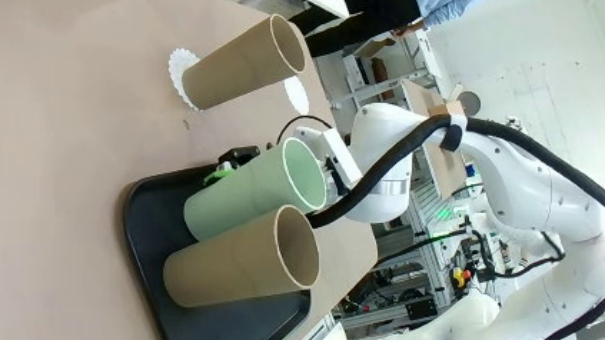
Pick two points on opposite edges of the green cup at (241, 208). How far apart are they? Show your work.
Actual size ≈ 17.5 cm
Edges: (195, 235), (319, 164)
Size in the image = √((319 − 195)² + (235 − 164)²) = 143 px
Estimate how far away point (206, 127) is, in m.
0.713
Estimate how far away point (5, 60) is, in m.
0.419
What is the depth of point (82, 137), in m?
0.497
